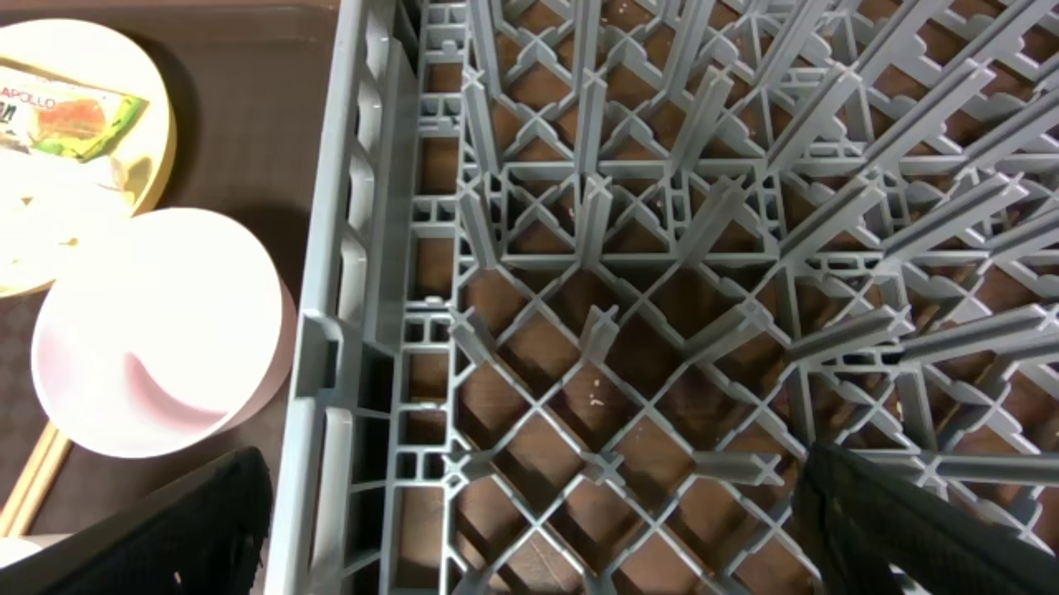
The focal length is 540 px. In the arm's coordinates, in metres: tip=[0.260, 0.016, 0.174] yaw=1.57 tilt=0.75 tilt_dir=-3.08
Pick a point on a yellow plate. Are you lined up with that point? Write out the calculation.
Yellow plate: pixel (78, 50)
Where the gripper would land if lowered straight down: (543, 478)
Error right in the picture: about -0.293 m
Error up in the picture: about 0.253 m
Picture right, in the arm's axes = (cos(yaw), sin(yaw)) = (cos(1.57), sin(1.57)) = (0.001, 1.000)
Picture up, in the arm's axes = (-sin(yaw), cos(yaw)) = (-1.000, 0.001)
Move = error right * picture right + error up * picture up = -0.293 * (0.001, 1.000) + 0.253 * (-1.000, 0.001) = (-0.253, -0.293) m
New position = tip + move = (0.260, 0.016) + (-0.253, -0.293) = (0.007, -0.277) m
Distance to move = sqrt((-0.253)^2 + (-0.293)^2) = 0.387 m
Lined up (within 0.02 m)? 0.387 >= 0.02, so no
